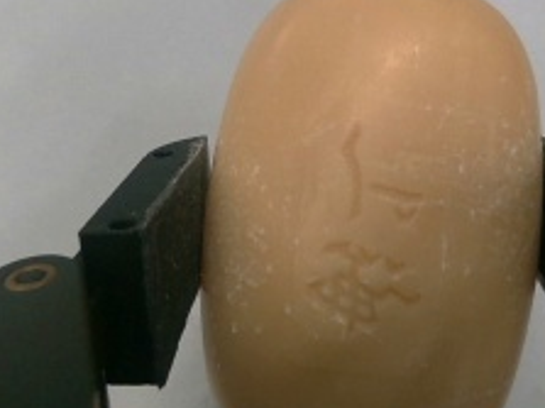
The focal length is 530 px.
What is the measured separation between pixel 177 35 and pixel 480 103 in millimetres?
112

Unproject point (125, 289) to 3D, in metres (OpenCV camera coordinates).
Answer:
(-0.020, 0.012, 0.078)

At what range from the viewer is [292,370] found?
0.276 feet

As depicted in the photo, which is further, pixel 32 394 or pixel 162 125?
pixel 162 125

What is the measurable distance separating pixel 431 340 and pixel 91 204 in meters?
0.116

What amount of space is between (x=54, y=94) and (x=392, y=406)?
0.138 metres

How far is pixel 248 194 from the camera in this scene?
0.290 ft

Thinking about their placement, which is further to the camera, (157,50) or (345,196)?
(157,50)

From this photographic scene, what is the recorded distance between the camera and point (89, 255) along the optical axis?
0.251 ft

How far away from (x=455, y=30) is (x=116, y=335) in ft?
0.237

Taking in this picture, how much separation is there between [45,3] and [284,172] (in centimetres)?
12.8

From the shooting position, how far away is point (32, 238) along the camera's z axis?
165 mm

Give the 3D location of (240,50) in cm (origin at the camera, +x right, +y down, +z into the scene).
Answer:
(-0.9, -4.8, 16.5)

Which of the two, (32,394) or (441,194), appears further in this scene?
(441,194)

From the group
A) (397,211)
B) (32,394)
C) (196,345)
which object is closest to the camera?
(32,394)

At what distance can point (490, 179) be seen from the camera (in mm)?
82

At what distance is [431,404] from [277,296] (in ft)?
0.098

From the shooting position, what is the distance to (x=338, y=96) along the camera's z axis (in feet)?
0.272

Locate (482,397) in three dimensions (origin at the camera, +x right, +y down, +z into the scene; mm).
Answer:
(35, 32, 86)

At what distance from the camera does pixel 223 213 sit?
0.092 meters

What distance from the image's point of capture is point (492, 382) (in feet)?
0.283

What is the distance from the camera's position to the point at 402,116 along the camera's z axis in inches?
3.17

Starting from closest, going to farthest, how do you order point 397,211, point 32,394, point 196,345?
point 32,394 → point 397,211 → point 196,345
